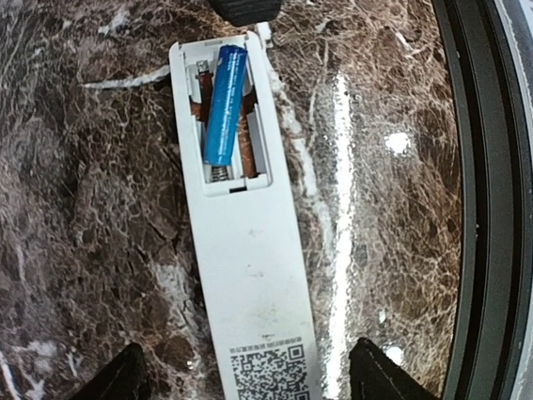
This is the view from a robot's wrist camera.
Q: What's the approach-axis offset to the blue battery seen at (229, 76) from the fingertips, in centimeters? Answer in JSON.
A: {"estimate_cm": 5}
